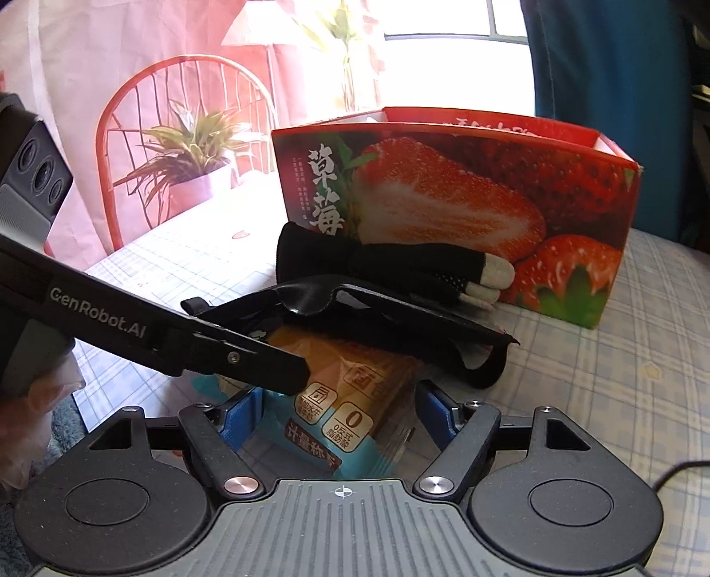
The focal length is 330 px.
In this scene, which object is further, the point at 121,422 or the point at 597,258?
the point at 597,258

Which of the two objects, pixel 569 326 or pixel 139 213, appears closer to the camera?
pixel 569 326

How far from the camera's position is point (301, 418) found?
12.8 cm

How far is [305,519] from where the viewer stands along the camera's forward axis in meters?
0.05

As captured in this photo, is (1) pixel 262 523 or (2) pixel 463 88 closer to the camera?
(1) pixel 262 523

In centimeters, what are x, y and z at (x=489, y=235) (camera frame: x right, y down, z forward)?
(10.6, -5.3, 21.5)

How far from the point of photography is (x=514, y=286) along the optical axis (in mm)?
224

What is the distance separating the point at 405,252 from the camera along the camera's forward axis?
24.7cm

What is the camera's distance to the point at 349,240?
27.9 cm

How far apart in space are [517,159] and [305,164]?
0.596 feet

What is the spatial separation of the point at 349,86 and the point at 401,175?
0.77 metres

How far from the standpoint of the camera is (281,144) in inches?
11.02

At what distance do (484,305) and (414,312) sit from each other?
96 mm

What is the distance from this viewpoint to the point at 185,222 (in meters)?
0.50

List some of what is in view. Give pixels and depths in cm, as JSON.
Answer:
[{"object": "checked tablecloth", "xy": [621, 355], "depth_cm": 17.5}]

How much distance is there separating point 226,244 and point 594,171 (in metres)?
0.39

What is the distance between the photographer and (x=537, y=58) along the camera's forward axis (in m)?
0.31

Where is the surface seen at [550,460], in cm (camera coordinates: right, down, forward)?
(4.5, 3.2, 5.6)
